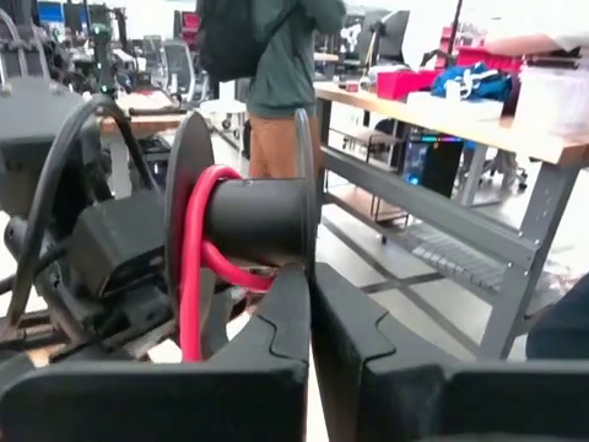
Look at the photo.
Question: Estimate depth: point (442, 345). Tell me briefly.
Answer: Close to 5.8 ft.

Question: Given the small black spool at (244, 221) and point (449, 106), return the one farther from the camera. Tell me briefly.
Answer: Point (449, 106) is more distant.

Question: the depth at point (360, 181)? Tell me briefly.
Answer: Roughly 5.9 ft.

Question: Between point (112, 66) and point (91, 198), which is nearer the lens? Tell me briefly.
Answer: Looks like point (91, 198).

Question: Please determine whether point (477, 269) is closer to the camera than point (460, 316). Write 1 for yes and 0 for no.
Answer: 1

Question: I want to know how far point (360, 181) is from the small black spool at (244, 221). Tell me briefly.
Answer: Around 5.6 ft, point to point.

